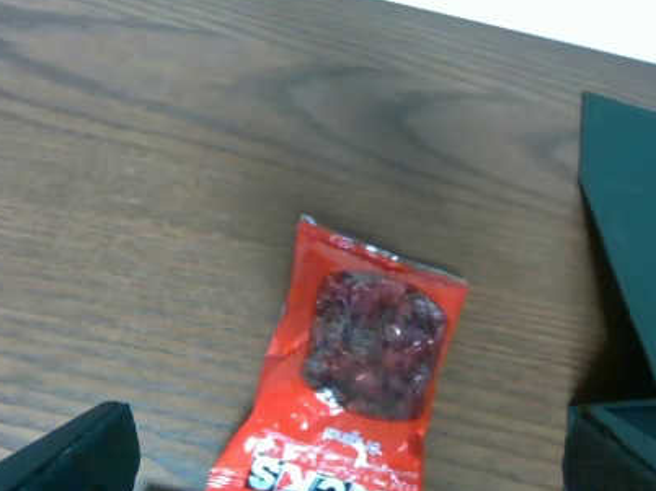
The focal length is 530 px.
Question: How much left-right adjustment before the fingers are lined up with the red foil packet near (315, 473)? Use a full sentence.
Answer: Laterally, the red foil packet near (315, 473) lies away from the gripper tips by 1.6 cm to the left.

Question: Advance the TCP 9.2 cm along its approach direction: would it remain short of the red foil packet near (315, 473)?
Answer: yes

